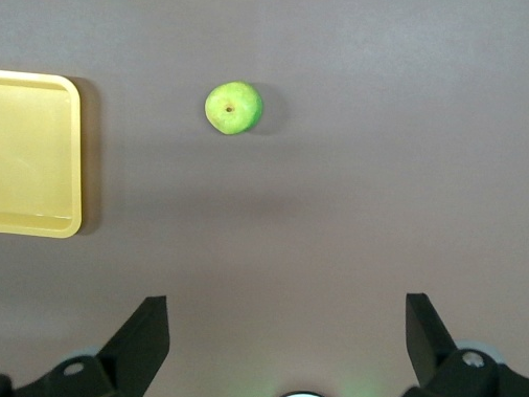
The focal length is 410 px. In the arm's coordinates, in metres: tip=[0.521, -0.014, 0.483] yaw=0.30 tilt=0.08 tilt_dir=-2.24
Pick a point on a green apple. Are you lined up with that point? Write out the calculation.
Green apple: at (233, 106)
Where the gripper would land: (324, 142)
Error right in the picture ≈ -0.126 m
Error up in the picture ≈ 0.062 m
Picture right, in the arm's axes = (cos(yaw), sin(yaw)) = (cos(0.30), sin(0.30)) = (0.955, 0.296)
Picture up, in the arm's axes = (-sin(yaw), cos(yaw)) = (-0.296, 0.955)
Move = error right * picture right + error up * picture up = -0.126 * (0.955, 0.296) + 0.062 * (-0.296, 0.955) = (-0.139, 0.022) m
Goal = tip + move = (0.521, -0.014) + (-0.139, 0.022) = (0.382, 0.008) m
Distance to move = sqrt((-0.139)^2 + 0.022^2) = 0.141 m
Lined up (within 0.02 m)? 0.141 >= 0.02, so no
